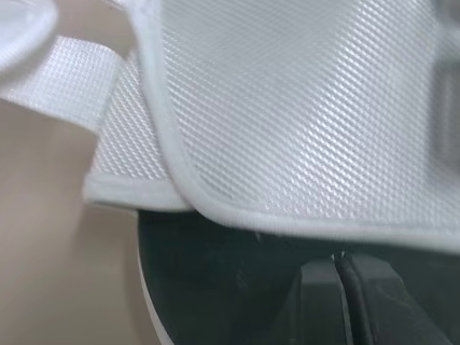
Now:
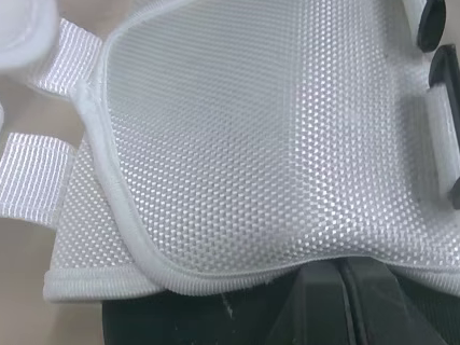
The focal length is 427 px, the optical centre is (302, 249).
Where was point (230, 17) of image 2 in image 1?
out of view
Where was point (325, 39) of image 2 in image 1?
out of view
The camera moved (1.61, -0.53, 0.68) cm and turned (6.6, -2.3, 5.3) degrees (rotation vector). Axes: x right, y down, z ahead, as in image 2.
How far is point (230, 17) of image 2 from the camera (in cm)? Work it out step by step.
Same point in image 1: out of view, so can't triangulate
Estimated depth ≈ 12.5 cm
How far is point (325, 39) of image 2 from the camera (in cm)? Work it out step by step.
Same point in image 1: out of view, so can't triangulate
Estimated depth ≈ 11.1 cm
